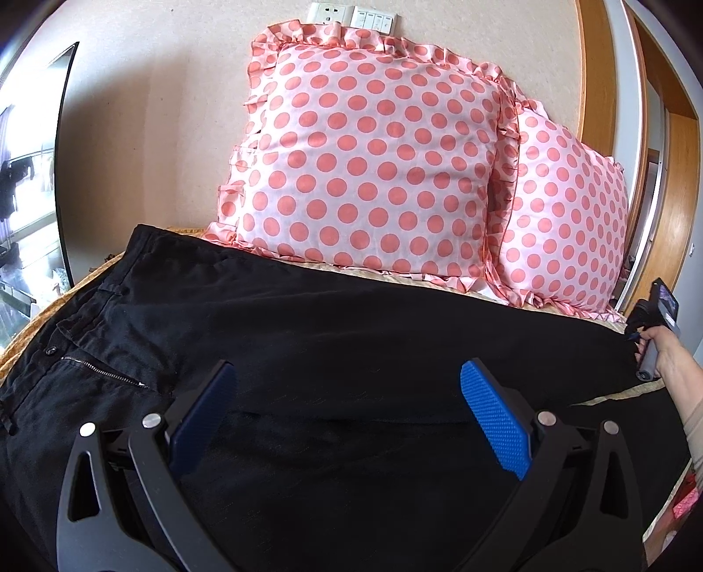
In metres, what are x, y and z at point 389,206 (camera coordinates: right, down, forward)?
(0.055, -0.116, 0.374)

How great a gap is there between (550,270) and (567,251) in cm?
5.2

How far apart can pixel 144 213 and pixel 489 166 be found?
0.738 m

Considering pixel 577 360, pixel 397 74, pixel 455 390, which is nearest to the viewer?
pixel 455 390

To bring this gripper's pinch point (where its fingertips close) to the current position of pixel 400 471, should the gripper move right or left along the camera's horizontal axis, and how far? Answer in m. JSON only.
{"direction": "right", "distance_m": 0.031}

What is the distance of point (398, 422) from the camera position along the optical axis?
6.80 inches

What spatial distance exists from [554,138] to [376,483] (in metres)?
0.584

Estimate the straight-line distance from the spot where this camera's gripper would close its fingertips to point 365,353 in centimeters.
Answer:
8.9

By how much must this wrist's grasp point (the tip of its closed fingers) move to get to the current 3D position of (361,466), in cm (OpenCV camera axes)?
(0.7, 7.5, 1.0)

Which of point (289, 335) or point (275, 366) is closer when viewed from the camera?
point (275, 366)

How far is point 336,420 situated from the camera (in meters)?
0.168

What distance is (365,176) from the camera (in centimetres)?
36.4

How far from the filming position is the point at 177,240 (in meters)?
0.316

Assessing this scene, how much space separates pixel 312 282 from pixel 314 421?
0.591 ft

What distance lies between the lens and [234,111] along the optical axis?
0.409 metres

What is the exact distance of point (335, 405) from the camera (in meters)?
0.171

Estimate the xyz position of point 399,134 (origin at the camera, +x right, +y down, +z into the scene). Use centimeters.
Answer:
(7.2, -22.9, 35.5)

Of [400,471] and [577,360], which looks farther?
[577,360]

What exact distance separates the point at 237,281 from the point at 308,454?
0.212 meters

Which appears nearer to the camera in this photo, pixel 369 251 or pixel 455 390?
pixel 455 390

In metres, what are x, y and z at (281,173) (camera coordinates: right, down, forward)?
(-0.100, -0.165, 0.356)

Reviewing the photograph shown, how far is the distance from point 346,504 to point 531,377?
19.8 cm

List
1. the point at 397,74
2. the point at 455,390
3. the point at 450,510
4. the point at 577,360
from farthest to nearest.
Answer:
the point at 397,74, the point at 577,360, the point at 455,390, the point at 450,510

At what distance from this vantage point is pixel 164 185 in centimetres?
46.5

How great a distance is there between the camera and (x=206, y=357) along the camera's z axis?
187 mm

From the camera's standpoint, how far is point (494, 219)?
472 millimetres

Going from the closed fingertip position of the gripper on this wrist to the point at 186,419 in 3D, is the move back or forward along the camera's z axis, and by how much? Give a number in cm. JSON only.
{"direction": "back", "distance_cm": 6.5}
